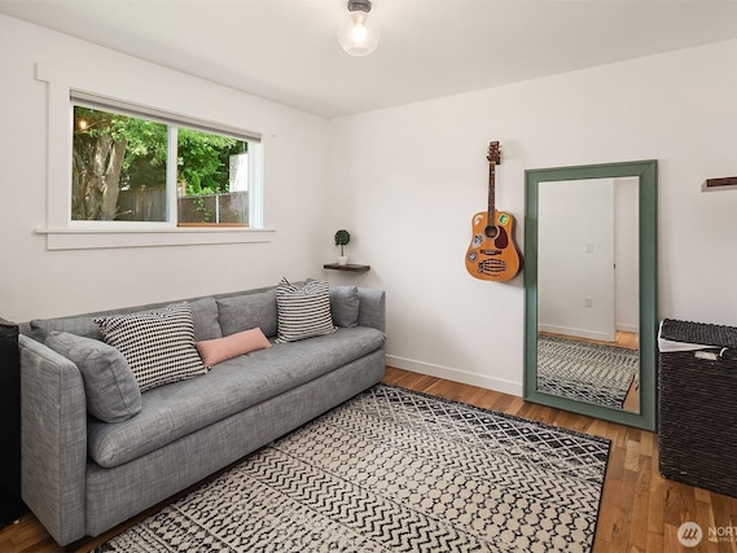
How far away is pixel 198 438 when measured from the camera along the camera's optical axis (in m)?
2.09

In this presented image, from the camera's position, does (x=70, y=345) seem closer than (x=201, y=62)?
Yes

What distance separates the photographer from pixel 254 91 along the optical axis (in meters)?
3.44

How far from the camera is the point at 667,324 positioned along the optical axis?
2444 mm

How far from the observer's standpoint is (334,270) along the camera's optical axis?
4247mm

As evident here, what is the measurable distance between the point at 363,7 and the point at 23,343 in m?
2.16

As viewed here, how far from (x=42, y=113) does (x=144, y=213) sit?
31.2 inches

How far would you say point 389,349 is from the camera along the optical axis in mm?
4019

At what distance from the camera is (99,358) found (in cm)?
183

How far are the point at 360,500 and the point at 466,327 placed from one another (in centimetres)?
182

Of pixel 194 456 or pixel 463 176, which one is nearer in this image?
pixel 194 456

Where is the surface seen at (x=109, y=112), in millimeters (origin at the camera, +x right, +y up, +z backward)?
(-1611, 1026, -2750)

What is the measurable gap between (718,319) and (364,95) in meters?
2.87

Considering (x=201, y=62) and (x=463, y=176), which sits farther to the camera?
(x=463, y=176)

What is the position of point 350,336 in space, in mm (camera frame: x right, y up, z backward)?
(-130, -437, -3186)

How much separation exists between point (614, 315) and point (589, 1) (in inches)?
72.7

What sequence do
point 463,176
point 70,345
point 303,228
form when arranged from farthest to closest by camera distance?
point 303,228 → point 463,176 → point 70,345

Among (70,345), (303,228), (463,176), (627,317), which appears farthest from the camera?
(303,228)

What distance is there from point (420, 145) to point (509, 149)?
784mm

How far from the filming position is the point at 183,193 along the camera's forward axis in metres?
3.23

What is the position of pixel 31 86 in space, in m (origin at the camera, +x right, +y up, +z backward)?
(-1.80, 1.02, -2.38)

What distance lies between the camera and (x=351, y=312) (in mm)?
3444

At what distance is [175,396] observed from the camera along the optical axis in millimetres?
2125
